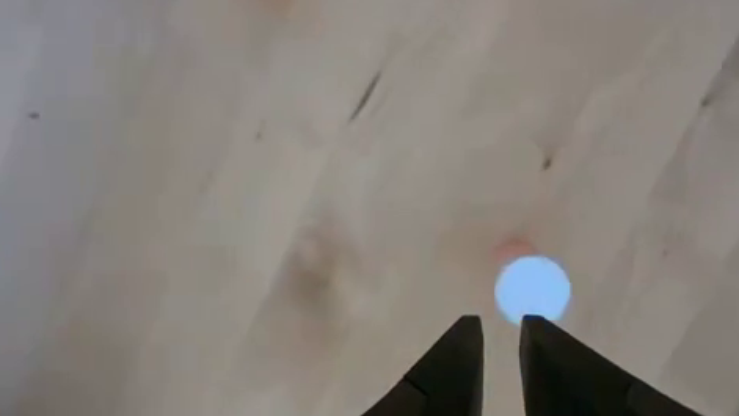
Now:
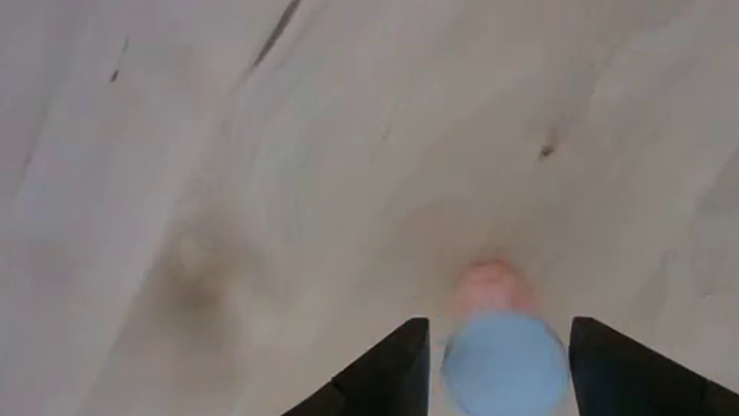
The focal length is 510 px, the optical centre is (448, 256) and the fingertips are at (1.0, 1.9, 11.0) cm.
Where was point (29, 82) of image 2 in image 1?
[201, 142]
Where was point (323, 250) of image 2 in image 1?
[399, 245]
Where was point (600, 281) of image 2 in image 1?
[587, 254]
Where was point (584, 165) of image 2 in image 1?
[571, 174]
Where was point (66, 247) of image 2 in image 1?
[224, 252]
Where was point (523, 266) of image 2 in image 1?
[536, 245]
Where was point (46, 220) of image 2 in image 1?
[210, 233]
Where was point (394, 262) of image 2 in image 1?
[447, 251]
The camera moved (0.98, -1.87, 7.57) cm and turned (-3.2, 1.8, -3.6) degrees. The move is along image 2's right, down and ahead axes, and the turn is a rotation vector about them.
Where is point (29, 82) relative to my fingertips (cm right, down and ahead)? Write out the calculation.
In image 1: (201, 142)
Lens distortion: small
With the camera's turn undone = (201, 142) rotated by (3.2, -1.8, 3.6) degrees = (186, 93)
Parallax in x = 186 - 29 = 157 px
Pixels from centre = 186 - 448 = -262 px
Depth = (focal length * move right - pixels from centre * move ahead) / parallax = (510 * 0.98 - (-262) * 7.57) / 157 = (499.8 - (-1983.34)) / 157 = 2483.14 / 157 = 15.8 cm
Right of the camera ~ -13.2 cm
Down from the camera ~ -5.5 cm
From the fingertips = (right, down, depth) - fingertips = (-13.2, -5.5, 15.8) - (1.0, 1.9, 11.0) = (-14.2, -7.4, 4.8) cm
Between the fingers? no
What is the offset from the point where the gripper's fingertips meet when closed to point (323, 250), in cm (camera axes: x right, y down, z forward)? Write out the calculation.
In image 1: (399, 245)
Lens distortion: small
With the camera's turn undone = (399, 245) rotated by (3.2, -1.8, 3.6) degrees = (384, 213)
Parallax in x = 384 - 323 = 61 px
Pixels from centre = 384 - 448 = -64 px
Depth = (focal length * move right - pixels from centre * move ahead) / parallax = (510 * 0.98 - (-64) * 7.57) / 61 = (499.8 - (-484.48)) / 61 = 984.28 / 61 = 16.1 cm
Right of the camera = (x - centre x) * depth / focal length = (323 - 448) * 16.1 / 510 = -3.9 cm
Down from the camera = (y - centre y) * depth / focal length = (250 - 256) * 16.1 / 510 = -0.2 cm
From the fingertips = (right, down, depth) - fingertips = (-3.9, -0.2, 16.1) - (1.0, 1.9, 11.0) = (-4.9, -2.1, 5.1) cm
Between the fingers? no
